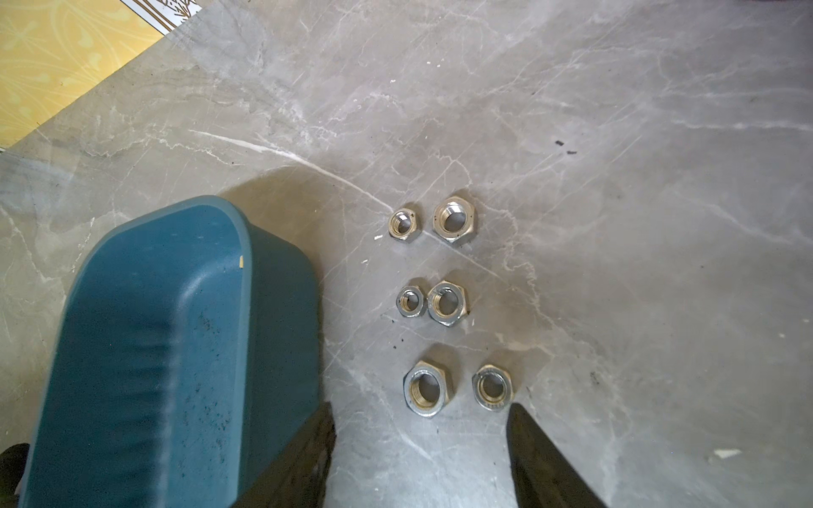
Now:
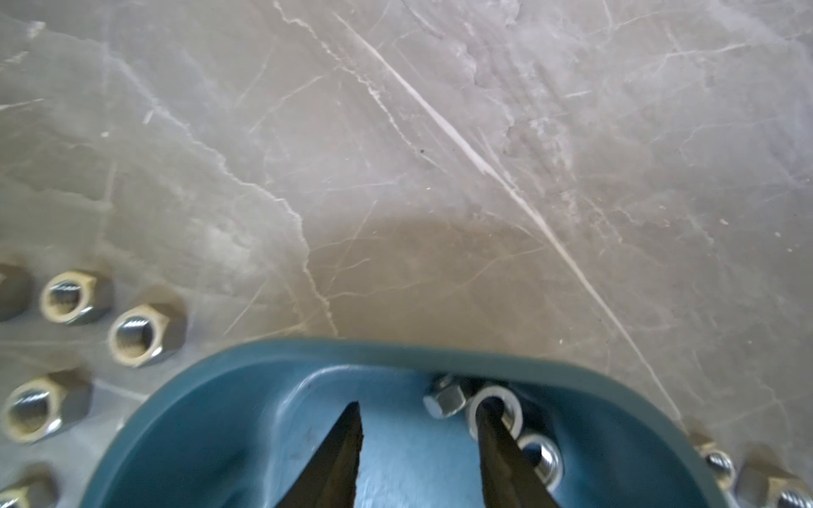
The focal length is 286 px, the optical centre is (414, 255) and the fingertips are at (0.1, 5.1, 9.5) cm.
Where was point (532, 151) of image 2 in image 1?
[282, 123]
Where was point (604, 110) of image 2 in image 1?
[313, 75]
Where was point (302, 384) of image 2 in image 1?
[193, 286]
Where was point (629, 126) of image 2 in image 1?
[328, 72]
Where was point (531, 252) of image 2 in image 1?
[291, 174]
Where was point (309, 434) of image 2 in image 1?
[200, 316]
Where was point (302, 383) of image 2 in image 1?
[193, 286]
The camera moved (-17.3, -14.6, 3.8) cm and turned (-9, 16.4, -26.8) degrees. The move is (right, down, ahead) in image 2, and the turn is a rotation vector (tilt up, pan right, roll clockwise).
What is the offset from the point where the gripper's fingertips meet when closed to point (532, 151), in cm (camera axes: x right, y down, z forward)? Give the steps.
Match in image 1: (282, 123)
Lens distortion: small
With the camera's turn undone = (282, 123) rotated by (9, -16.4, 26.8) degrees = (260, -48)
Parallax in x = 260 - 532 = -272 px
Pixels from centre = 260 - 414 = -154 px
Depth = (focal length * move right - pixels from centre * move ahead) / parallax = (286 * (-17.3) - (-154) * 3.8) / (-272) = (-4947.8 - (-585.2)) / (-272) = -4362.6 / (-272) = 16.0 cm
Right of the camera: about 6.6 cm
Down from the camera: about -5.4 cm
From the fingertips = (right, down, depth) - fingertips = (6.6, -5.4, 16.0) - (0.1, 5.1, 9.5) = (6.5, -10.5, 6.5) cm
Between the fingers? no
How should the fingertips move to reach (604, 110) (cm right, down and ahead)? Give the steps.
Match in image 1: (313, 75)
Lens distortion: small
With the camera's turn undone = (313, 75) rotated by (9, -16.4, 26.8) degrees = (325, -78)
Parallax in x = 325 - 604 = -279 px
Pixels from centre = 325 - 414 = -89 px
Depth = (focal length * move right - pixels from centre * move ahead) / parallax = (286 * (-17.3) - (-89) * 3.8) / (-279) = (-4947.8 - (-338.2)) / (-279) = -4609.6 / (-279) = 16.5 cm
Right of the camera: about 11.0 cm
Down from the camera: about -7.8 cm
From the fingertips = (right, down, depth) - fingertips = (11.0, -7.8, 16.5) - (0.1, 5.1, 9.5) = (10.9, -12.9, 7.0) cm
Between the fingers? no
